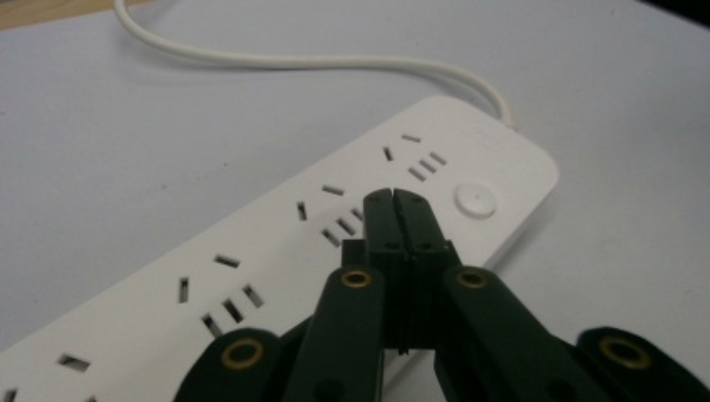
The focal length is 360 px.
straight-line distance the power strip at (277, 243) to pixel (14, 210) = 122mm.
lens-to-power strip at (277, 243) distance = 113mm.
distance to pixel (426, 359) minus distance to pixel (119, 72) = -98mm.
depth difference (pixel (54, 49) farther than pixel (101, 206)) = 66mm.
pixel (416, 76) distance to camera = 228mm.
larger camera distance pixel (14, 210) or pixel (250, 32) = Pixel (250, 32).
